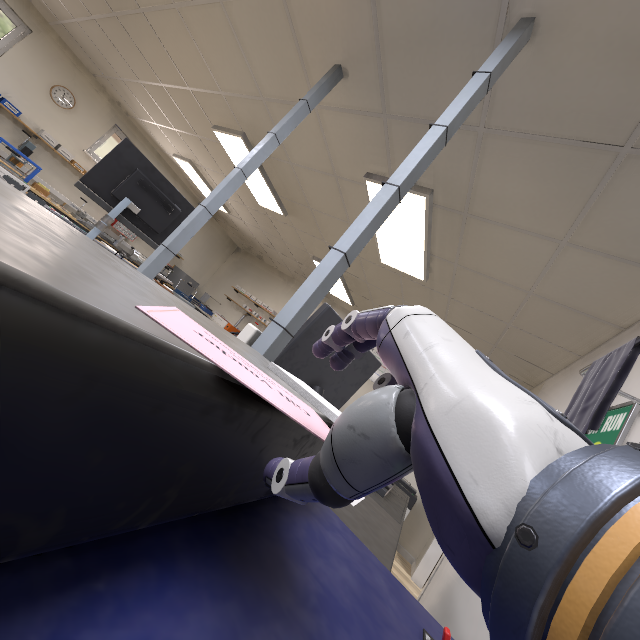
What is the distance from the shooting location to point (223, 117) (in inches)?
122.40

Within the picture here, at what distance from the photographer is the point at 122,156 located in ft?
5.546

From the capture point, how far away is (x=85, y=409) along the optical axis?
0.130 meters

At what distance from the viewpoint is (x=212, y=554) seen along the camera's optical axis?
24.8 centimetres

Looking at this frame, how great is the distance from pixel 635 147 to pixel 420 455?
191.8cm

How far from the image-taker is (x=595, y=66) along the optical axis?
1.106 metres

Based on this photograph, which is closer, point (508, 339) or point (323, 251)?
point (508, 339)

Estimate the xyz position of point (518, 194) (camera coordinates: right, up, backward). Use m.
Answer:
(1.197, 0.757, -1.713)

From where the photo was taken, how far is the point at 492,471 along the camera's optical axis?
0.063 m

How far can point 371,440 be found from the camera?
93 millimetres

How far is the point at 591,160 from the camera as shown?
135.3 cm

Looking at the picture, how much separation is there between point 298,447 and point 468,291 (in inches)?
115.20

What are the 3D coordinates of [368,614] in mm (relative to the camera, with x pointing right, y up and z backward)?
(56, -340, -327)

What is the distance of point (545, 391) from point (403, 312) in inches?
150.34

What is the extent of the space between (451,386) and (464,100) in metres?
1.325

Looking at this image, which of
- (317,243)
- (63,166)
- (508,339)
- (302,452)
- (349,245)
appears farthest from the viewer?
(63,166)

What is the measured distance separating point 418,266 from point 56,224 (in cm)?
297.9

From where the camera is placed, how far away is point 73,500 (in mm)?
149

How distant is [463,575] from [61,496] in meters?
0.182

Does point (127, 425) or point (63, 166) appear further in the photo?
point (63, 166)

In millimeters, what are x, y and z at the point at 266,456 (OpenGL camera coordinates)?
(-58, -147, -307)

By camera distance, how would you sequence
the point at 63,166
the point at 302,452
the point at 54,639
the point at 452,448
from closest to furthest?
the point at 452,448, the point at 54,639, the point at 302,452, the point at 63,166
